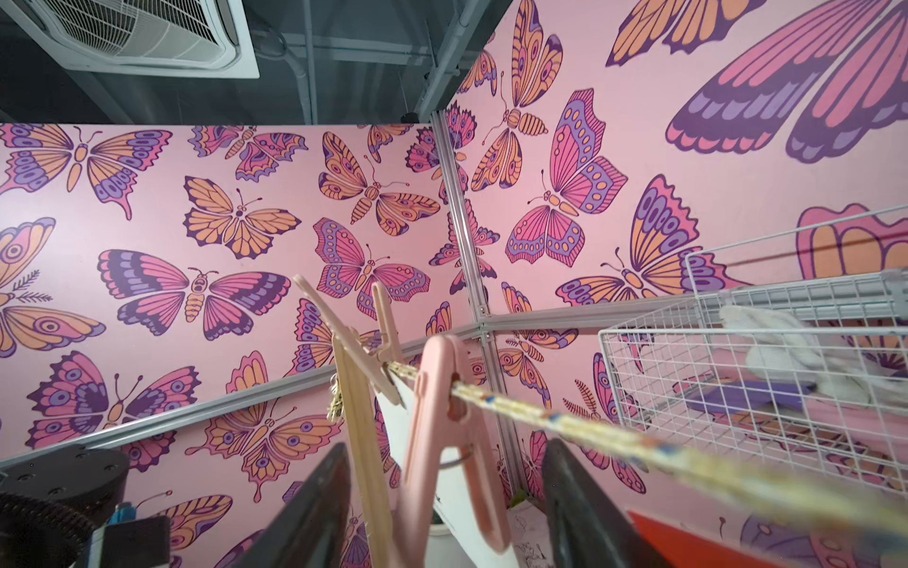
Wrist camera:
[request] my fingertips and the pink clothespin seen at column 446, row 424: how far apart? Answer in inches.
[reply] 0.7 in
